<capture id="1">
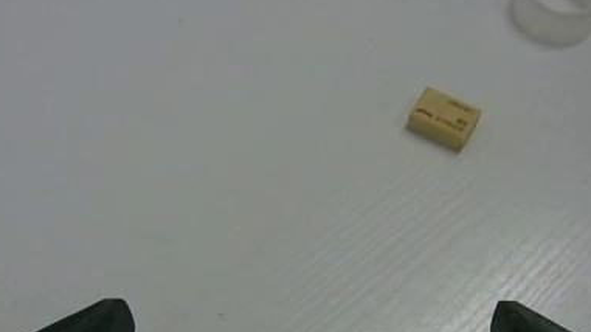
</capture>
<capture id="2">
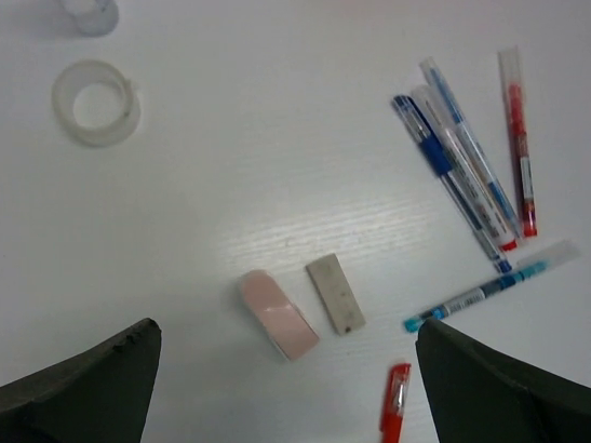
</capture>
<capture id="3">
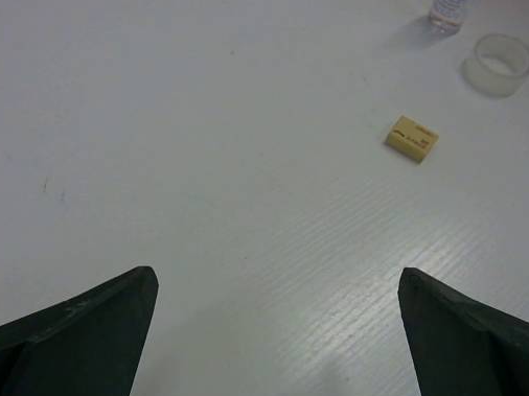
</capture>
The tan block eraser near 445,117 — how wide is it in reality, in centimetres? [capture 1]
about 3.2 centimetres
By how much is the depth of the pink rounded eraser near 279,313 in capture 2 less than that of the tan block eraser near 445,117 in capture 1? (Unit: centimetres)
5.1 centimetres
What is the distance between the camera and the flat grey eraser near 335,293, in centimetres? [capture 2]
about 28.5 centimetres
